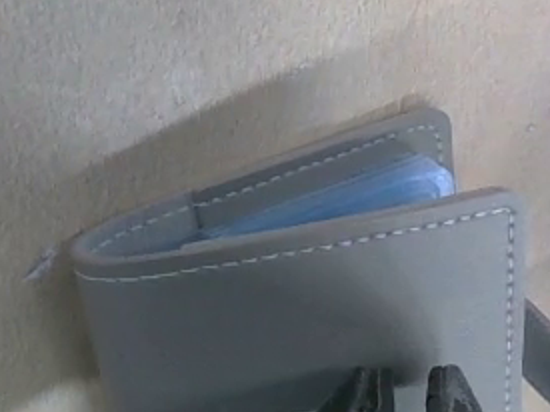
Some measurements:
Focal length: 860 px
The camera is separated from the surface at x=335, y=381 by 15.1 centimeters.
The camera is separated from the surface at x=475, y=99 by 18.9 centimeters.
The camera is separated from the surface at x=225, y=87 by 15.3 centimeters.
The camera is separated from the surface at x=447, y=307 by 15.0 centimeters.
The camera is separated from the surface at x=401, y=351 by 15.1 centimeters.
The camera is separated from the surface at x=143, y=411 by 14.8 centimeters.
